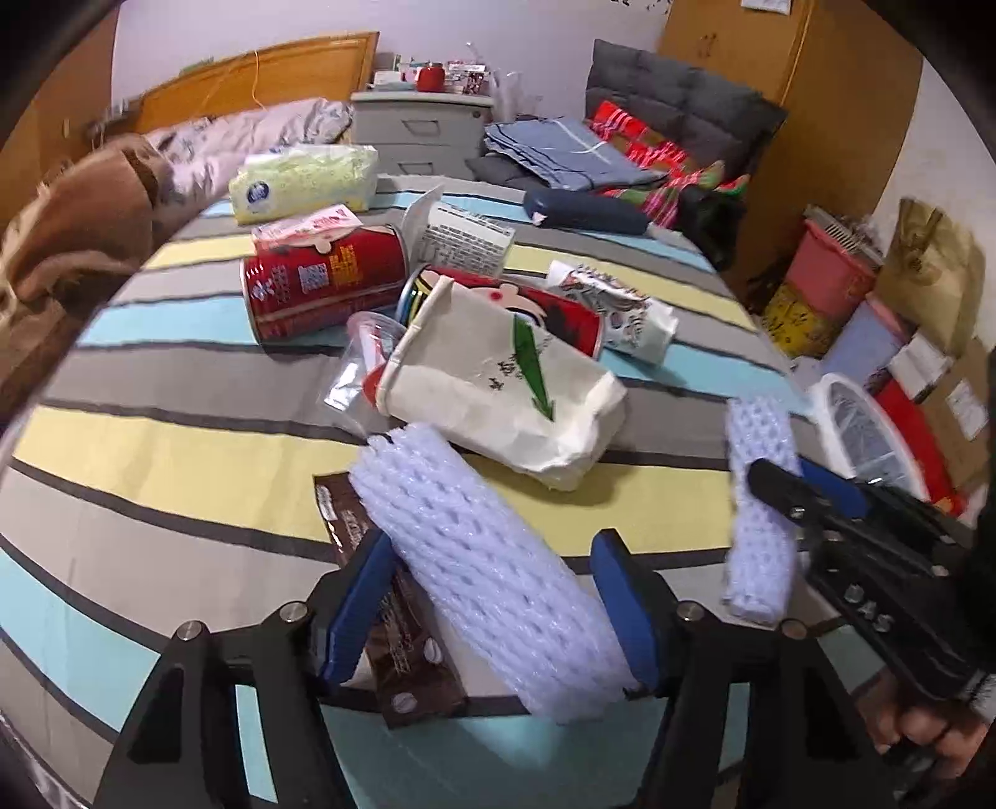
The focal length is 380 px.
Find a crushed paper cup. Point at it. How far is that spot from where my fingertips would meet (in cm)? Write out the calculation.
Where the fingertips would meet: pixel (493, 535), depth ~ 13.1 cm
Crushed paper cup: pixel (498, 398), depth ~ 13.1 cm
Ahead = object depth - fingertip depth = 13.1 - 13.1 = 0.0 cm
Right of the fingertips ~ 0.2 cm
Down from the fingertips ~ -4.8 cm
Total distance = sqrt(ahead**2 + right**2 + down**2) = sqrt(0.0**2 + 0.2**2 + (-4.8)**2) = 4.8 cm
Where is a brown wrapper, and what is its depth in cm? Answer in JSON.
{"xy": [398, 648], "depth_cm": 10.3}
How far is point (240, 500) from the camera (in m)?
0.126
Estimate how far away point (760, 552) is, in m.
0.127
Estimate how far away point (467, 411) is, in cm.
13.0
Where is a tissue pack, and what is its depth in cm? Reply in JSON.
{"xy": [305, 181], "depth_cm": 24.3}
